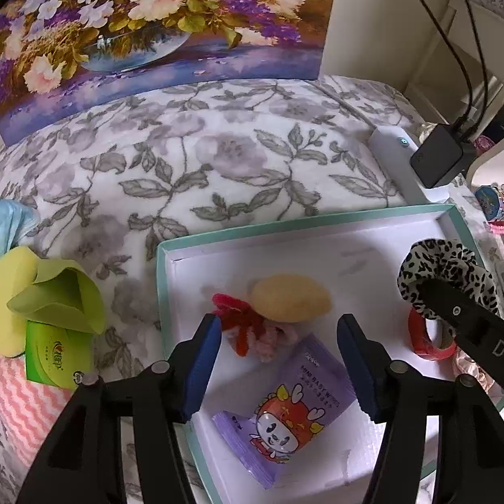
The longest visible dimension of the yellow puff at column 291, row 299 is 5.5 centimetres.
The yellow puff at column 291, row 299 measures 3.3 centimetres across.
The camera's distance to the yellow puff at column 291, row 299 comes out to 15.5 centimetres.
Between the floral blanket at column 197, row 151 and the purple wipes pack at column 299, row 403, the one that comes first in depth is the purple wipes pack.
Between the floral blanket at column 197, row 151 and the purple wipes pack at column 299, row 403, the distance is 23.8 centimetres.
